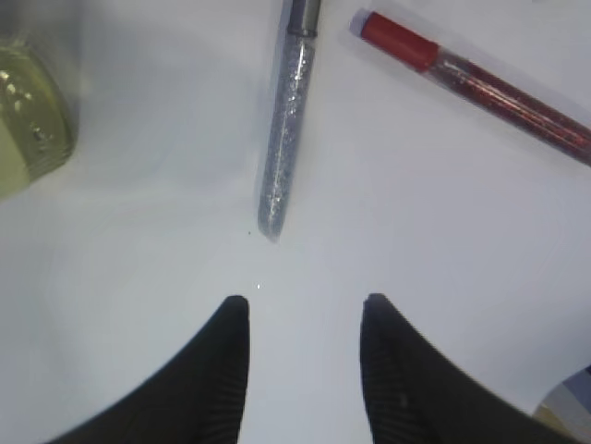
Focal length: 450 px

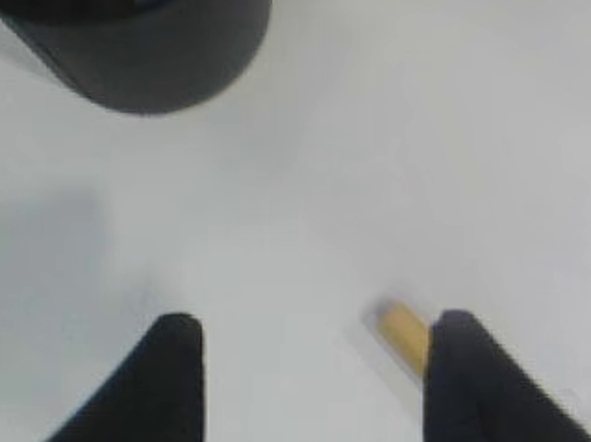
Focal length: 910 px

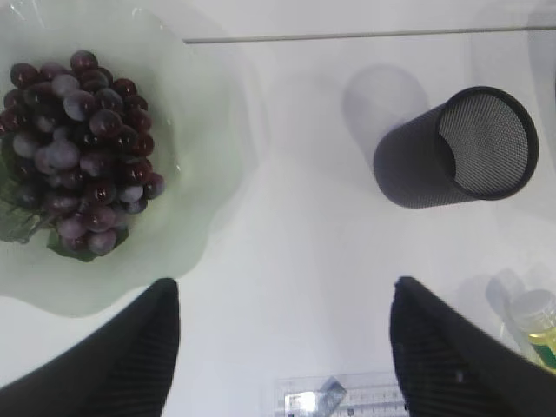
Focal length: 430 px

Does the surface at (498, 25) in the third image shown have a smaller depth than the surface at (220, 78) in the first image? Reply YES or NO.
NO

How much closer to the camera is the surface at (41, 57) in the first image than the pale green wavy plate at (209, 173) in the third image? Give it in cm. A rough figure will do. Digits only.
11

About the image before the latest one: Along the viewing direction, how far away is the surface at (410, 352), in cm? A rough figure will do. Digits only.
28

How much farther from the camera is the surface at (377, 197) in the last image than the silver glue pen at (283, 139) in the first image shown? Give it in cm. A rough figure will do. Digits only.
17

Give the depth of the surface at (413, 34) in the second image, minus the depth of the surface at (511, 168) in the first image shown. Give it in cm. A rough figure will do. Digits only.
7

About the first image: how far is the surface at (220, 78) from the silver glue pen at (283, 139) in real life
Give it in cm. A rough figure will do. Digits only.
4

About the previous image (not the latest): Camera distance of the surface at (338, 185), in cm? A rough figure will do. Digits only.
29

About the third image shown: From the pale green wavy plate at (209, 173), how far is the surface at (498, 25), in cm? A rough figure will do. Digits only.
34

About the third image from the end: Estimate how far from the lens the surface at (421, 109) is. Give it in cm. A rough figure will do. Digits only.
22

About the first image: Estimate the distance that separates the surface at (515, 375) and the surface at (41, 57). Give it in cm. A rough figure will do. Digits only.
31

